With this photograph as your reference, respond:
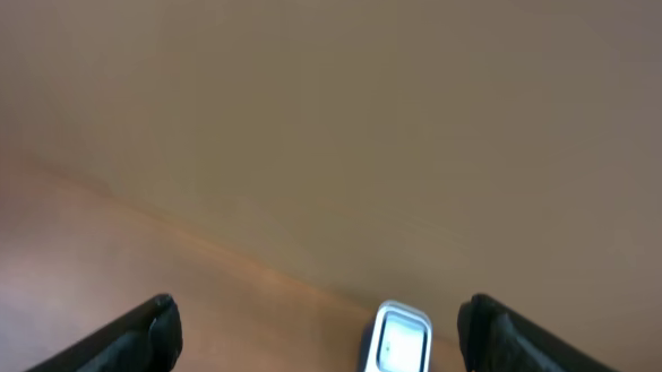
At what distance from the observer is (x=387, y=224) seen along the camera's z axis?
513mm

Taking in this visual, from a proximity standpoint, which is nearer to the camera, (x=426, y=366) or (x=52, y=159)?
(x=426, y=366)

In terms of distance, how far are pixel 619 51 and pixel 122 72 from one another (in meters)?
0.535

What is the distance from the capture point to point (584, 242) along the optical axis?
0.458 meters

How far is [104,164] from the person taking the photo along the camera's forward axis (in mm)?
563

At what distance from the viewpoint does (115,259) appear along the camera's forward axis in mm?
525

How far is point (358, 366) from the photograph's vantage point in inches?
21.09

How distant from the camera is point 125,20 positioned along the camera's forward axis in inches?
16.21

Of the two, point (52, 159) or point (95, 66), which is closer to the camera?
point (95, 66)

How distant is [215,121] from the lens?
469mm

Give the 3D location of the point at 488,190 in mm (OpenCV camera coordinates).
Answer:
(189, 5, 443)

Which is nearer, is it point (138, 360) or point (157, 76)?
point (138, 360)

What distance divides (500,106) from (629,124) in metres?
0.122

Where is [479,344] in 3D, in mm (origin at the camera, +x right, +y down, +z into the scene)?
(36, 39, 91)

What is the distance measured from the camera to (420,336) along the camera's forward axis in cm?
52.2

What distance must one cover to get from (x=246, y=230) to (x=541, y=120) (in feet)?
1.410

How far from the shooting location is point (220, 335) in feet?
1.649

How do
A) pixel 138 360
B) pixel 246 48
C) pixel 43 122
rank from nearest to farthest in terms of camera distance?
1. pixel 138 360
2. pixel 246 48
3. pixel 43 122

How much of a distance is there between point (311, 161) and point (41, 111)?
407mm

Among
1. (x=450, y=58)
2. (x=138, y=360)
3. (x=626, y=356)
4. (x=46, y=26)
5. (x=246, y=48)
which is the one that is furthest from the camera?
(x=626, y=356)

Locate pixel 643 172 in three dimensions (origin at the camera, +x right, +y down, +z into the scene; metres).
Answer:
(0.329, -0.014, 0.387)

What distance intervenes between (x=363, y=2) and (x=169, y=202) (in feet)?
1.399

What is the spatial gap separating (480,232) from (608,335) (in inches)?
11.14
